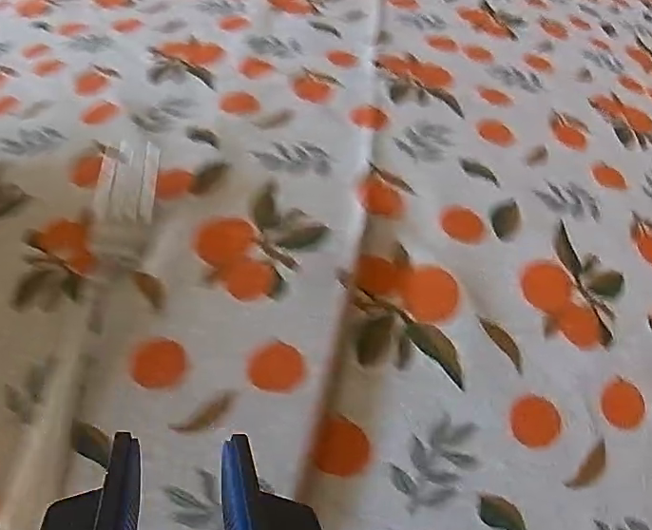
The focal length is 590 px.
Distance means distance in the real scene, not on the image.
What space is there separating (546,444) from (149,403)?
0.141 metres

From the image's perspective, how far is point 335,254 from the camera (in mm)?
240

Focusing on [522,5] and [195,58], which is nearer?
[195,58]

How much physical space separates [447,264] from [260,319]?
0.081 meters

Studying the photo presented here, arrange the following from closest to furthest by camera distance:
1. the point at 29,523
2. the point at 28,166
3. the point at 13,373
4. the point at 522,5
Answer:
the point at 29,523 → the point at 13,373 → the point at 28,166 → the point at 522,5

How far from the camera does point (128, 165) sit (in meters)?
0.268

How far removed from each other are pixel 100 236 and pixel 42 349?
0.059 metres

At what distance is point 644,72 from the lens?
14.85 inches

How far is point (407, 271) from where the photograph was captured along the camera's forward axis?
236mm

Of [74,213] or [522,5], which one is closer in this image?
[74,213]

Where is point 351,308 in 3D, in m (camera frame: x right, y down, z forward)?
(0.010, 0.016, 0.222)

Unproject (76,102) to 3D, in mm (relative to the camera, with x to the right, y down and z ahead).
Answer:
(-138, -96, 305)

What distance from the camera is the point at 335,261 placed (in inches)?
9.34

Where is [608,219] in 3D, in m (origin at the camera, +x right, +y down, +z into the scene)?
(0.143, -0.024, 0.268)

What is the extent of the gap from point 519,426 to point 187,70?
0.261 meters

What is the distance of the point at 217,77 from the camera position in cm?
32.2

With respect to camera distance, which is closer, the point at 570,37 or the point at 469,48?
the point at 469,48

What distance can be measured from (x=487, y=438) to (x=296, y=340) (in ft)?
0.254

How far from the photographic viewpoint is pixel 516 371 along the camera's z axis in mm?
210

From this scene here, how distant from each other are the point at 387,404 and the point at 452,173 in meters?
0.128

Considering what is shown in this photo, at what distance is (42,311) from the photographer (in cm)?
21.1

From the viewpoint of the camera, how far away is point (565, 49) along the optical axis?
38.1 cm

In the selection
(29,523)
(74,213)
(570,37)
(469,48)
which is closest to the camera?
(29,523)
